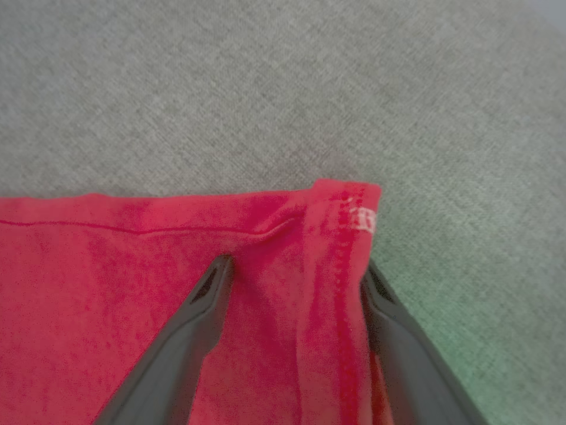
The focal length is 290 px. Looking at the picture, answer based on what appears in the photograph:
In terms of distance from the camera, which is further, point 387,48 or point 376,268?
point 387,48

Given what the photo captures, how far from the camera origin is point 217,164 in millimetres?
109

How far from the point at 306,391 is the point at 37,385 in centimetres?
9.8

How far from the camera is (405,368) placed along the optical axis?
66 millimetres

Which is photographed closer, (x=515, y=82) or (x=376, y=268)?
(x=376, y=268)

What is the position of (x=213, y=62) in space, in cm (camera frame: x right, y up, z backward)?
(-2.7, 5.9, -11.4)

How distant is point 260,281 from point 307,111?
0.067m

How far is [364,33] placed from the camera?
11.9cm

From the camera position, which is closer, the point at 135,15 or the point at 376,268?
the point at 376,268

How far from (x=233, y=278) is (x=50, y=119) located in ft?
0.307

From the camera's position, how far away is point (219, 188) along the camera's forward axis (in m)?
0.108

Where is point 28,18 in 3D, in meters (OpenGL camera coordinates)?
(-0.106, 0.081, -0.116)

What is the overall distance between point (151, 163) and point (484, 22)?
0.499ft

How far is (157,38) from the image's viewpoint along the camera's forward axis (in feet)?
0.378

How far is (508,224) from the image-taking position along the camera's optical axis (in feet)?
0.359

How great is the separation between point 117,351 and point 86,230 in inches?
1.78

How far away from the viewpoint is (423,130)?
0.372 feet

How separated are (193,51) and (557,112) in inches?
6.02

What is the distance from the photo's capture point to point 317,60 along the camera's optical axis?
4.56 inches

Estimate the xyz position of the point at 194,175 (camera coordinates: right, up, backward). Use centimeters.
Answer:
(-3.3, 1.4, -10.8)

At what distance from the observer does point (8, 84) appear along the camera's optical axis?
11.2 centimetres
